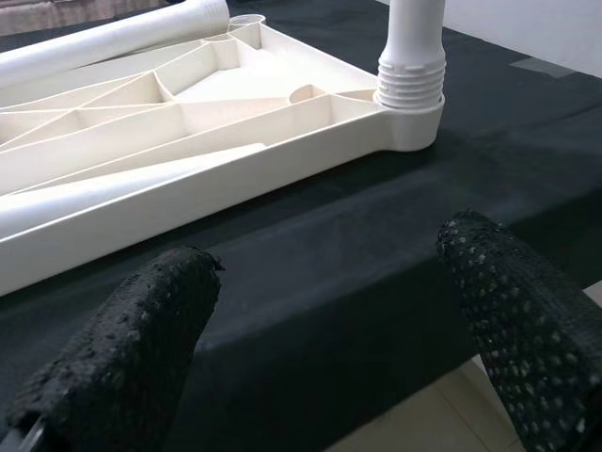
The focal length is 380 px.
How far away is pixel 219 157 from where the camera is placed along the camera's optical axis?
0.24 m

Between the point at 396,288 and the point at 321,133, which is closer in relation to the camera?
the point at 396,288

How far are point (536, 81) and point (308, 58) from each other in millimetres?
218

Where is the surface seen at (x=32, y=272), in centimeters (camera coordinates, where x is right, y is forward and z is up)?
(-14.0, 19.5, -2.5)

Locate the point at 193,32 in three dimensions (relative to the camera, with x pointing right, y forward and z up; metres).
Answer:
(-0.125, 0.428, 0.216)

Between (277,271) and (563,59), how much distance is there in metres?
0.42

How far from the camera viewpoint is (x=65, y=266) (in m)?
0.20

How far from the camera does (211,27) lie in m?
0.44

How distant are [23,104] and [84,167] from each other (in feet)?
0.38

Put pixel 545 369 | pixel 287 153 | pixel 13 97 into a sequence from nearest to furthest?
pixel 545 369
pixel 287 153
pixel 13 97

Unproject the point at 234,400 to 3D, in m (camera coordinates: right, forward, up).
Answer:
(-0.032, 0.175, -0.081)

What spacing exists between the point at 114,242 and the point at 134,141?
0.11 m

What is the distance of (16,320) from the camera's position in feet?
0.61

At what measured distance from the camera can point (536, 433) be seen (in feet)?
0.21

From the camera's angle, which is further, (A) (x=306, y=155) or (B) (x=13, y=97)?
(B) (x=13, y=97)

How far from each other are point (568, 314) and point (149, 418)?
71mm

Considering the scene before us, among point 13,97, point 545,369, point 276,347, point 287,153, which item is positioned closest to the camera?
point 545,369

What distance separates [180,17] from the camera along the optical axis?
42.3 cm

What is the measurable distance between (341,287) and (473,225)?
0.338 feet

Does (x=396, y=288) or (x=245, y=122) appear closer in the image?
(x=396, y=288)

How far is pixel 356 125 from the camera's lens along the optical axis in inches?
9.93

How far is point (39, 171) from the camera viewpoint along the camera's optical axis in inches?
10.19

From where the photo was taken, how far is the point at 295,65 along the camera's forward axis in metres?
0.40
